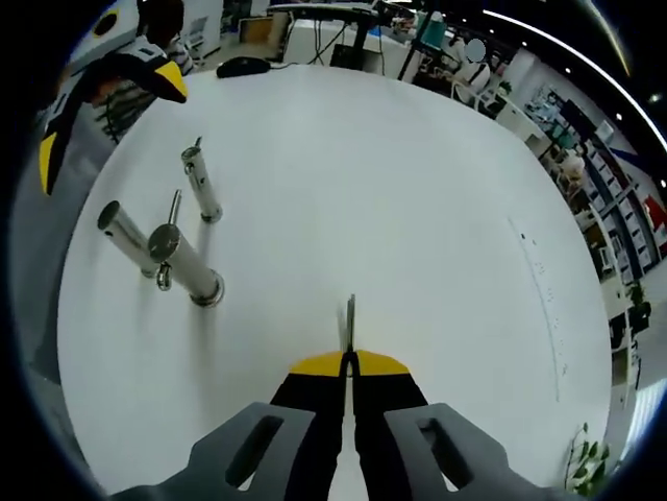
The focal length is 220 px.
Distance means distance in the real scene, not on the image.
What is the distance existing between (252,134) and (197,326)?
203mm

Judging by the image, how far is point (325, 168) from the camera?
20.2 cm

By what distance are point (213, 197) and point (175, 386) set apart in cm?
13.3

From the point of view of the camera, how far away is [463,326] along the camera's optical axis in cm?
16.1

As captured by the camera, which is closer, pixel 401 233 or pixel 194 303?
pixel 194 303

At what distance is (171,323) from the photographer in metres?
0.11

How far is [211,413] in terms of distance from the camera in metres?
0.09

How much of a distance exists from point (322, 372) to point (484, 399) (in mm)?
160

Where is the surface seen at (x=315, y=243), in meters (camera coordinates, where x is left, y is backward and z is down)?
(0.022, -0.163, -0.008)

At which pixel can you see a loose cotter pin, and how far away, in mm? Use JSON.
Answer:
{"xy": [351, 318], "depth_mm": 142}

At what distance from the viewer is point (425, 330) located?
15.2 centimetres

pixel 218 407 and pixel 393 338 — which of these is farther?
pixel 393 338

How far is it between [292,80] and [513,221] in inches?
17.24

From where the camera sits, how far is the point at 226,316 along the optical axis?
4.86 inches

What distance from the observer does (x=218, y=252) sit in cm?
14.1

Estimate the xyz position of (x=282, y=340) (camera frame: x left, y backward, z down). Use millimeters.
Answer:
(38, -127, 53)

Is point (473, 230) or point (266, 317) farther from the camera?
point (473, 230)

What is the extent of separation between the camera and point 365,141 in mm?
241
